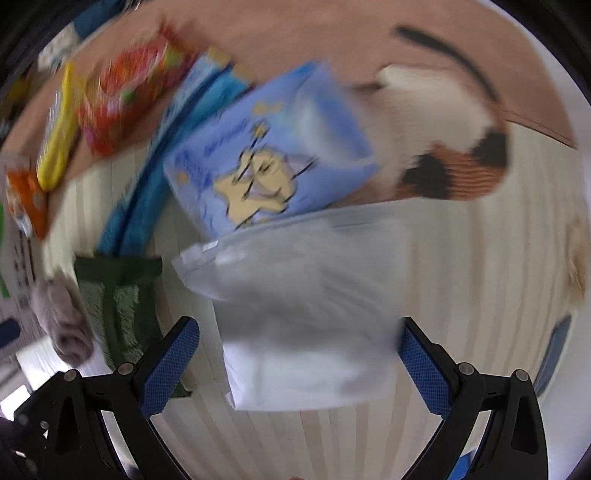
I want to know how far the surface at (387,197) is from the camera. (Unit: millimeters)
Approximately 160 millimeters.
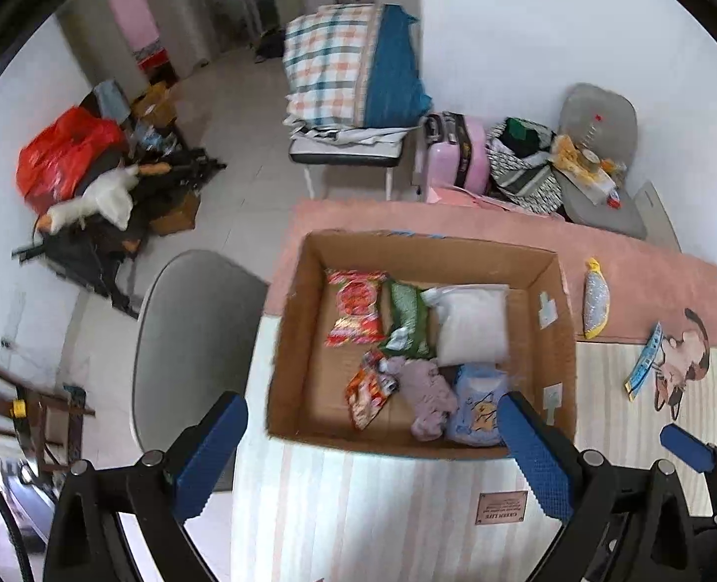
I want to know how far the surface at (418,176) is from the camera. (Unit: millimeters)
Approximately 1399 millimeters.
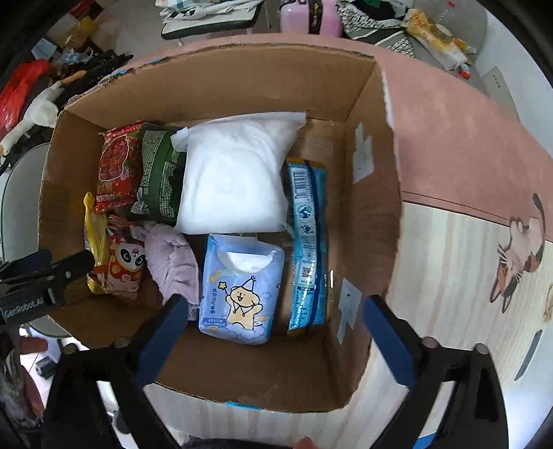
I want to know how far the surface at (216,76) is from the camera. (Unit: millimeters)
Approximately 146 millimeters.
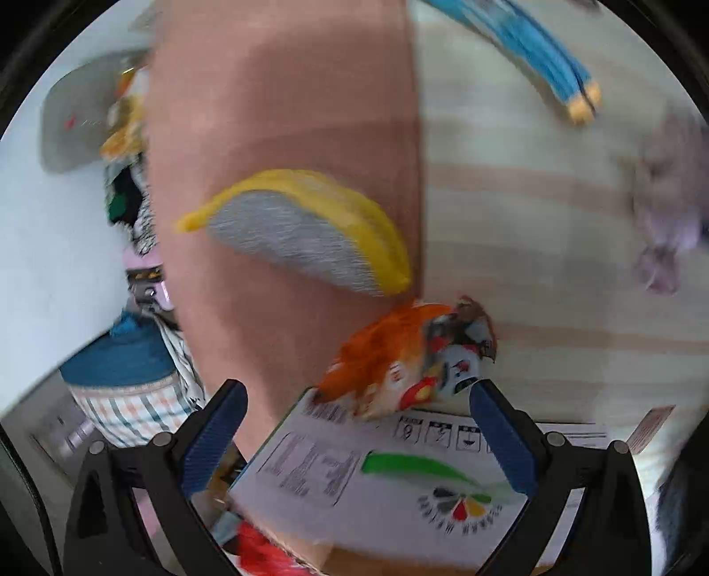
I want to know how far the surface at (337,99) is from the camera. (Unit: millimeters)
Approximately 101 millimeters.
